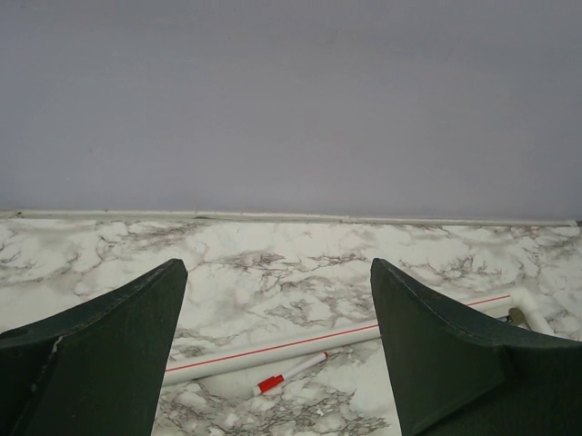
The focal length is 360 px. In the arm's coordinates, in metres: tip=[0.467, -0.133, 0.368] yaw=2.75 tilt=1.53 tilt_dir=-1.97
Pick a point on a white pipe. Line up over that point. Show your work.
White pipe: at (221, 362)
Spot straight below the gripper: (233, 415)
Offset right in the image ≈ -0.022 m
Offset up in the image ≈ 0.059 m
Image right, in the arm's axes = (cos(yaw), sin(yaw)) = (cos(2.75), sin(2.75)) = (-0.924, 0.382)
Image up, in the arm's axes = (-sin(yaw), cos(yaw)) = (-0.382, -0.924)
Move = offset right × image right + offset up × image up = -0.022 × (-0.924, 0.382) + 0.059 × (-0.382, -0.924) = (-0.002, -0.063) m
New position = tip + move = (0.467, -0.133) + (-0.002, -0.063) = (0.465, -0.196) m
Length of the move = √((-0.002)² + (-0.063)²) = 0.063 m
Lined up before the move (within 0.02 m)? 0.063 ≥ 0.02, so no
